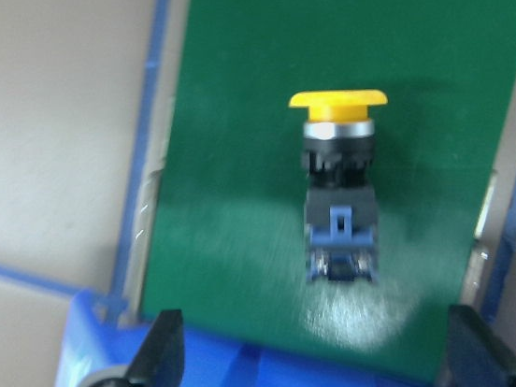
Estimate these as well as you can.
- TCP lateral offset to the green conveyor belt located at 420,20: 0.068m to the right
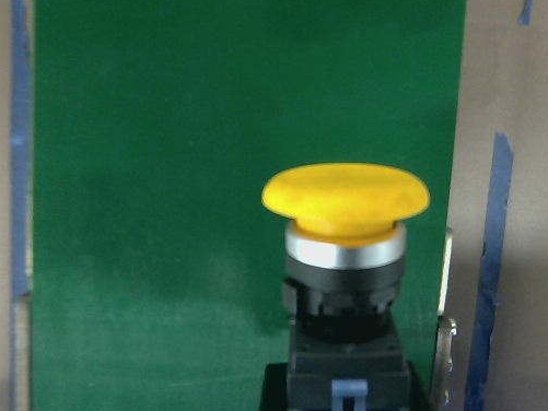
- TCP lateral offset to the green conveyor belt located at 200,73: 0.046m to the left
